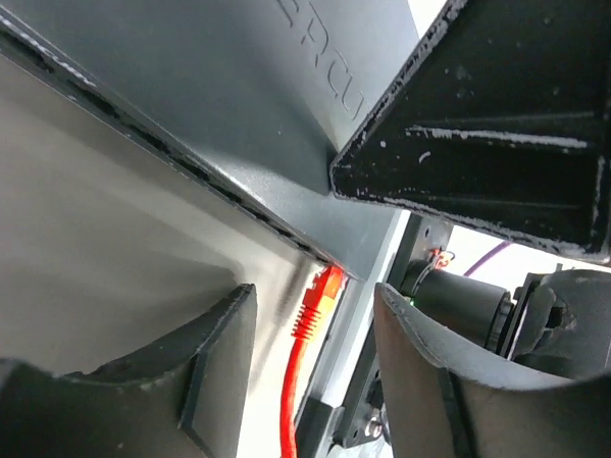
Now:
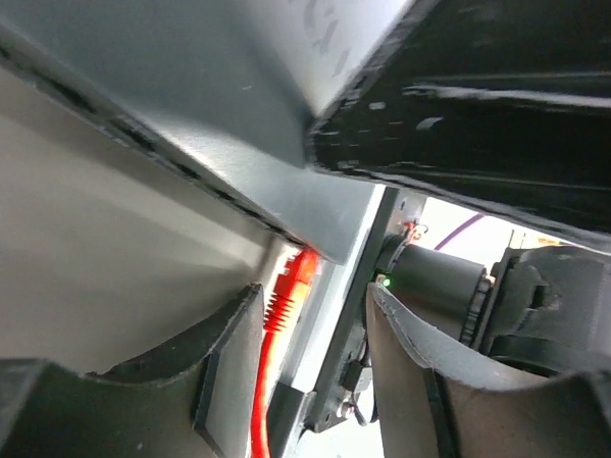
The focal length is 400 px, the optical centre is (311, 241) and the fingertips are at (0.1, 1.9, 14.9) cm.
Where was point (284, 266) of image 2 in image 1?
[312, 282]
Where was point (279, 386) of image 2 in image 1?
[310, 400]
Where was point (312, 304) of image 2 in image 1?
[342, 322]
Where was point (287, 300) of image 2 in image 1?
[314, 311]
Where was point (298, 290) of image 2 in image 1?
[324, 302]
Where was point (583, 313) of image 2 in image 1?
[599, 333]
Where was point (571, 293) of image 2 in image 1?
[587, 313]
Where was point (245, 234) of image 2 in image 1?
[279, 253]
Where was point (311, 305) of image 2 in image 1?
[341, 323]
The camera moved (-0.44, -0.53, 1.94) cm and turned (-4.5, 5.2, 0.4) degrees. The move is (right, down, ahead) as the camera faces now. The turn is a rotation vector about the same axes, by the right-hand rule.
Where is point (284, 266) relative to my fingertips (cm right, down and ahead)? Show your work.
In image 1: (312, 282)
Lens distortion: small
Without the rotation = (312, 282) rotated by (4.5, -5.2, -0.4) degrees = (276, 251)
Shift in y = 251 − 266 = -15 px
Pixels from centre = 251 − 241 = 10 px
Depth = (focal length × move down − pixels from centre × move ahead) ÷ shift = (400 × (-0.53) − 10 × 1.94) ÷ (-15) = (-212 − 19.4) ÷ (-15) = -231.4 ÷ (-15) = 15.4 cm
Right of the camera = (x − centre x) × depth ÷ focal length = (284 − 311) × 15.4 ÷ 400 = -1.0 cm
Down from the camera = (y − centre y) × depth ÷ focal length = (266 − 241) × 15.4 ÷ 400 = 1.0 cm
From the fingertips = (right, down, depth) − fingertips = (-1.0, 1.0, 15.4) − (0.1, 1.9, 14.9) = (-1.1, -0.9, 0.5) cm
If I closed now, would that point be between the fingertips? maybe
